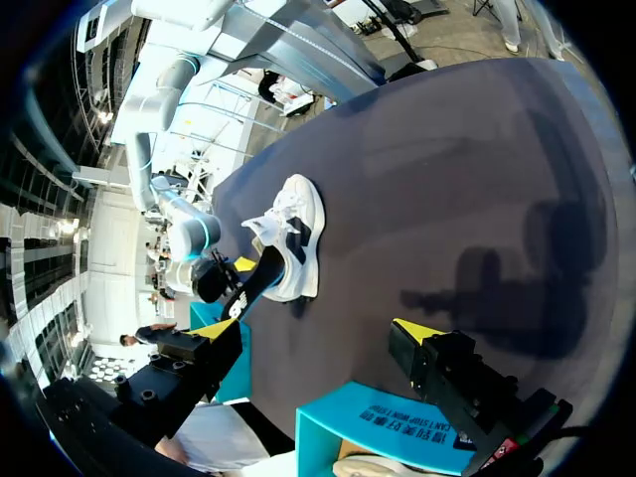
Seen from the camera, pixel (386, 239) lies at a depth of 34.9 cm.
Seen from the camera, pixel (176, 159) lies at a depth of 378.4 cm.
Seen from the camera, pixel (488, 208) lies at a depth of 22.7 cm.
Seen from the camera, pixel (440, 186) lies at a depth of 28.5 cm.
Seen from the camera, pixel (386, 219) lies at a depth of 35.3 cm.
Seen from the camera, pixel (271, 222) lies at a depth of 39.7 cm.
